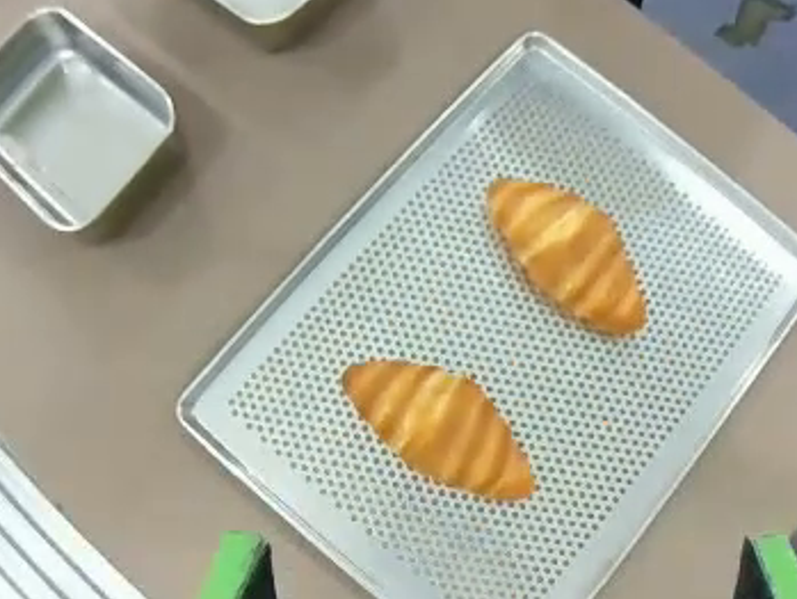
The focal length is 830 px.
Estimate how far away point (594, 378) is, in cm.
59.1
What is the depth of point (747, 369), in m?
0.602
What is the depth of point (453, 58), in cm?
64.1
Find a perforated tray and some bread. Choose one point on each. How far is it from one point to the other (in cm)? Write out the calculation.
Perforated tray: pixel (412, 280), depth ≈ 59.4 cm
Bread: pixel (428, 412), depth ≈ 52.6 cm
Offset across the image ≈ 8.9 cm
Depth offset = 59.4 − 52.6 = 6.8 cm
Total distance = √(offset across the image² + depth offset²) = √(8.9² + 6.8²) = 11.2 cm
